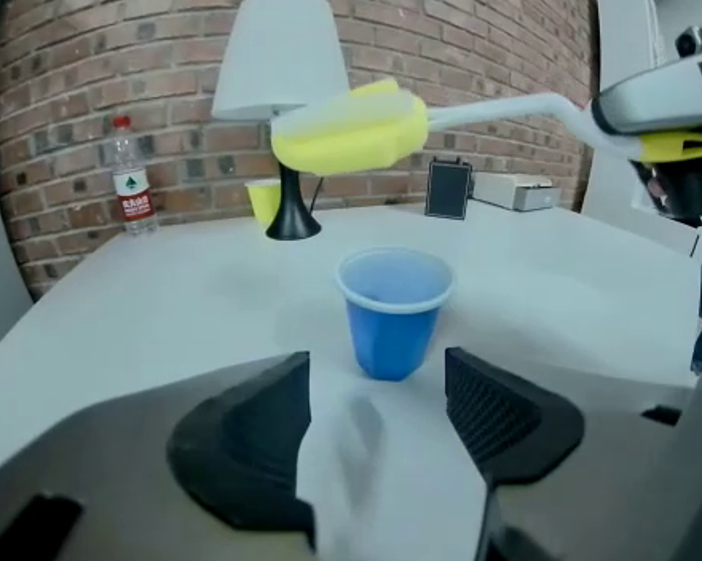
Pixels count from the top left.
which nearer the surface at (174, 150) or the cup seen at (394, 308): The cup seen at (394, 308).
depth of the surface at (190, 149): 39.8 centimeters.
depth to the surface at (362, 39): 36.8 centimeters.
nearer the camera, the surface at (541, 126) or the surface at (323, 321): The surface at (323, 321).
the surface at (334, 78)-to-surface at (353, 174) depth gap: 28.7 centimeters.
